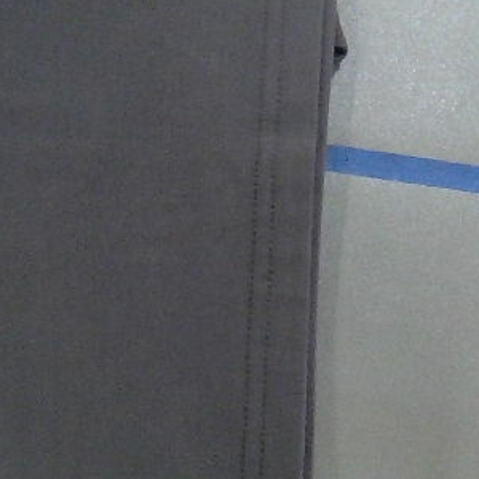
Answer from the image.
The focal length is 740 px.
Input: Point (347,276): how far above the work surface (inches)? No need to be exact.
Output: 0 in.
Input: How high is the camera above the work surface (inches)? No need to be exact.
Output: 10 in.
